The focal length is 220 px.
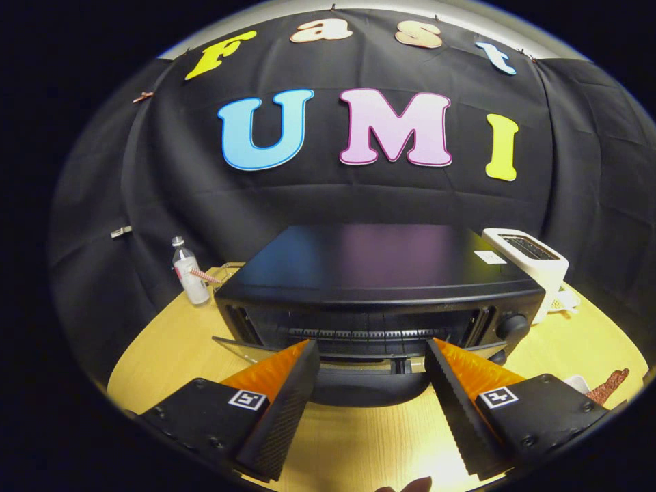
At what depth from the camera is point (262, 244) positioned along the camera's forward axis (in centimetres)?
73.1

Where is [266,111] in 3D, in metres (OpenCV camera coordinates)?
(-0.225, -0.493, 0.577)

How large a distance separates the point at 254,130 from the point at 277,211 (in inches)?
12.61

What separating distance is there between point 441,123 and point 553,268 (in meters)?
0.59

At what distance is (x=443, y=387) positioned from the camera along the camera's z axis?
80mm

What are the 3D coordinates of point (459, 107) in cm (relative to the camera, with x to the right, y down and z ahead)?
(39.7, -54.0, 50.4)

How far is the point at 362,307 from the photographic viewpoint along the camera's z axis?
0.16 metres

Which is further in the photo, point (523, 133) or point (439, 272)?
point (523, 133)

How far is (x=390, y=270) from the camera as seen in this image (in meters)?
0.21

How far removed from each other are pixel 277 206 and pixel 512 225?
0.85 metres

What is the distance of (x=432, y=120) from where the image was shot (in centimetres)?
54.0

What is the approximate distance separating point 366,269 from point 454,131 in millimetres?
660

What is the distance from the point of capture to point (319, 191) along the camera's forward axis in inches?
25.94

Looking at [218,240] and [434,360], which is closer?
[434,360]

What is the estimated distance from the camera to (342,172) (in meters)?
0.63

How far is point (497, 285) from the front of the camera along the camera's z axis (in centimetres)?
15.9

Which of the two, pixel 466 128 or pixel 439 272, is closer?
pixel 439 272

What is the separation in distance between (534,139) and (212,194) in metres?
1.22

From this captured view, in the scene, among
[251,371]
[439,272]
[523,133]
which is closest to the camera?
[251,371]

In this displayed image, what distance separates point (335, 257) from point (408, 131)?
56.8 cm

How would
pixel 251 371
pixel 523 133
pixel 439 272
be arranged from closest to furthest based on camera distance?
pixel 251 371 → pixel 439 272 → pixel 523 133

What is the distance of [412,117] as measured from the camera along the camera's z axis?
54.5cm

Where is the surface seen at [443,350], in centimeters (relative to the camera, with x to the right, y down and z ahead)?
(6.7, 7.4, 10.9)
